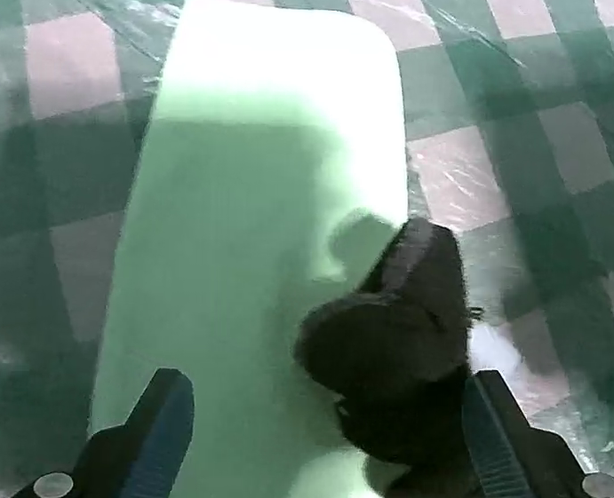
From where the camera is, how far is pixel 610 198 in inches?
7.57

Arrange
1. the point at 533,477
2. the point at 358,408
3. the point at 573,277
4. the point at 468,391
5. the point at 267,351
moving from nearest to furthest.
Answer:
the point at 533,477 < the point at 468,391 < the point at 358,408 < the point at 267,351 < the point at 573,277

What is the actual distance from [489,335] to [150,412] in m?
0.12

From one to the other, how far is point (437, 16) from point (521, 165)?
0.06m

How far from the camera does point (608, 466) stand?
6.60 inches

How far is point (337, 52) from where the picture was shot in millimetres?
176

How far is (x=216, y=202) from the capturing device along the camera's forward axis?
160mm

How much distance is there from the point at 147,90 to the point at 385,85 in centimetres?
7.9

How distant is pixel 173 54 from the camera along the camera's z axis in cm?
16.3

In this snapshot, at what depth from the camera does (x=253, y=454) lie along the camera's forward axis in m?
0.15

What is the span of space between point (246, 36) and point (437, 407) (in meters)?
0.13

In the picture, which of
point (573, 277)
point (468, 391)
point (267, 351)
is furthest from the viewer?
point (573, 277)

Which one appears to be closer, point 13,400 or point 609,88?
point 13,400

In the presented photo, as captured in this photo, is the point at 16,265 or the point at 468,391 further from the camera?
the point at 16,265

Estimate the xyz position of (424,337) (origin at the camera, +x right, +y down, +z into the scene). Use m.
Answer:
(0.027, 0.020, 0.121)

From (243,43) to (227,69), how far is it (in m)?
0.01

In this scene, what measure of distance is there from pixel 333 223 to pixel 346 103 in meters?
0.04

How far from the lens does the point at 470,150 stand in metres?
0.18

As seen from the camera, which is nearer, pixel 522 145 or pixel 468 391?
pixel 468 391

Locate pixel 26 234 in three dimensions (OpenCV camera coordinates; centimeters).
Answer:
(-8.2, -0.4, 14.4)

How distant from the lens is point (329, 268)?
16.6 centimetres

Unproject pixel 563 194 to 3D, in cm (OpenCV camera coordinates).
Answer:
(9.7, -2.0, 18.8)

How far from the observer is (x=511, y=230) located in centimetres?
18.2
